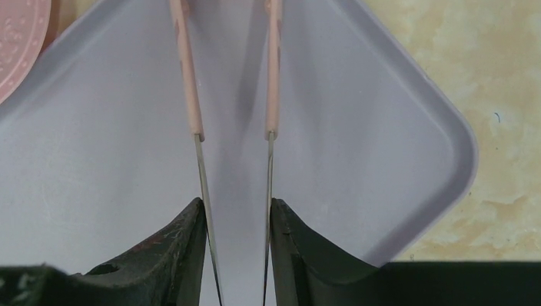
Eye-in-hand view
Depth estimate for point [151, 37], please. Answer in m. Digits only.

0.192

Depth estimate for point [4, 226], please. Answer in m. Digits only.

0.187

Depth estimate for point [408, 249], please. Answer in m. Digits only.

0.210

